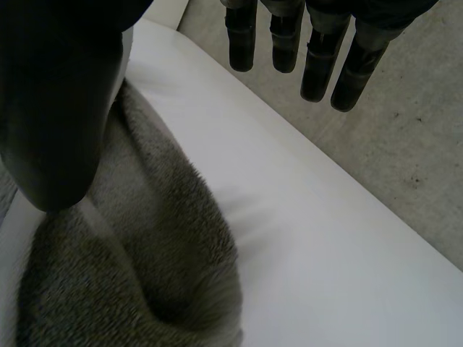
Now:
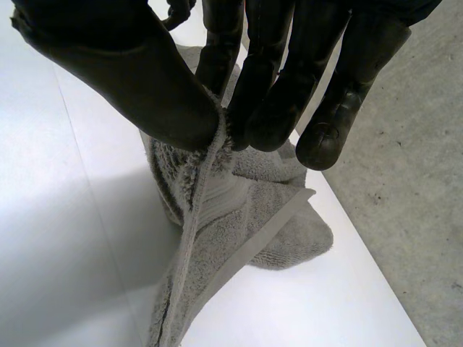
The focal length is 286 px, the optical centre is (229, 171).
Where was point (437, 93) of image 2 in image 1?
[441, 59]
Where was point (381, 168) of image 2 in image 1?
[408, 149]
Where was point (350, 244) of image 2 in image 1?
[405, 238]
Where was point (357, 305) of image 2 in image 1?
[442, 303]
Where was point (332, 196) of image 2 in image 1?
[366, 193]
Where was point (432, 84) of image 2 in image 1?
[434, 53]
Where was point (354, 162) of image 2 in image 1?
[377, 152]
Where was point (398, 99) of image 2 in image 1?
[402, 77]
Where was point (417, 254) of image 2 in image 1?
out of view
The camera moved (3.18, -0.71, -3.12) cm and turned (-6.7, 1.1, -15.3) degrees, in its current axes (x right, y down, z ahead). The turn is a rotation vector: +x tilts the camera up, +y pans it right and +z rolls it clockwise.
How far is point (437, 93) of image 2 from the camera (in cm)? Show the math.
In image 1: (441, 59)
Lens distortion: small
With the camera's turn undone = (441, 59) rotated by (6.7, -1.1, 15.3) degrees = (468, 83)
Parallax in x = 468 - 437 = 31 px
Pixels from centre = 468 - 229 = 239 px
Depth = (focal length * move right - pixels from centre * move ahead) / parallax = (286 * 3.18 - 239 * (-3.12)) / 31 = (909.48 - (-745.68)) / 31 = 1655.16 / 31 = 53.4 cm
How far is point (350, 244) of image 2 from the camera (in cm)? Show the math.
In image 1: (405, 238)
Lens distortion: small
With the camera's turn undone = (405, 238) rotated by (6.7, -1.1, 15.3) degrees = (374, 245)
Parallax in x = 374 - 350 = 24 px
Pixels from centre = 374 - 229 = 145 px
Depth = (focal length * move right - pixels from centre * move ahead) / parallax = (286 * 3.18 - 145 * (-3.12)) / 24 = (909.48 - (-452.4)) / 24 = 1361.88 / 24 = 56.7 cm
